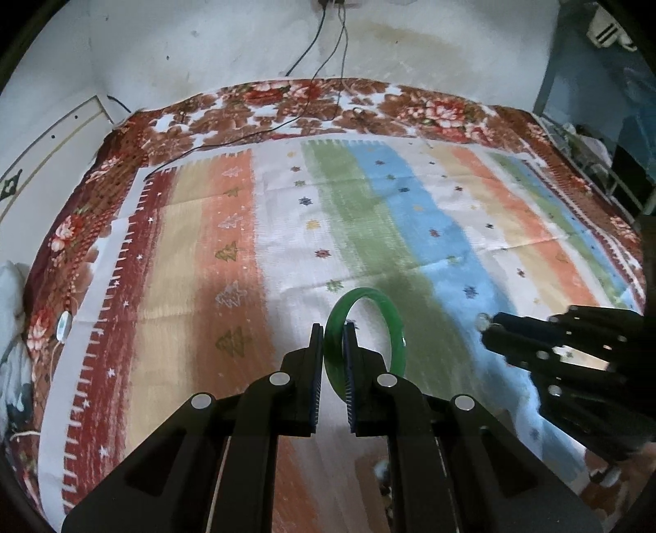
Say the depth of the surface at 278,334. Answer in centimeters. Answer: ~27.3 centimeters.
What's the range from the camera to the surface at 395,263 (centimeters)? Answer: ~35.2 centimeters.
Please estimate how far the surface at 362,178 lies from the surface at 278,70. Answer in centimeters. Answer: ~66.8 centimeters.
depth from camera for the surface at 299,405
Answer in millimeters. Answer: ~71 millimeters.
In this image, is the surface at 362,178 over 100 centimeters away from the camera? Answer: No.
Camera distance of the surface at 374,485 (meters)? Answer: ~0.175 meters.
